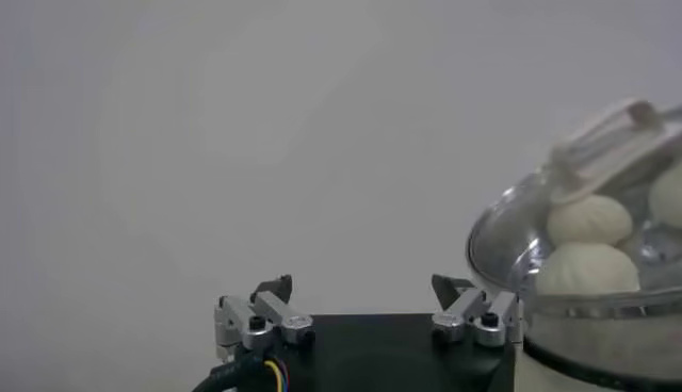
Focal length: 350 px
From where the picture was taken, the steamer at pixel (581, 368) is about 248 mm away.
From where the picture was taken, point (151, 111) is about 535 mm away.
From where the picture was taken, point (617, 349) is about 219 mm away.
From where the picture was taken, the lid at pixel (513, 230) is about 375 mm away.
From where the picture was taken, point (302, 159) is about 556 mm away.
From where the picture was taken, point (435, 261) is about 587 mm away.
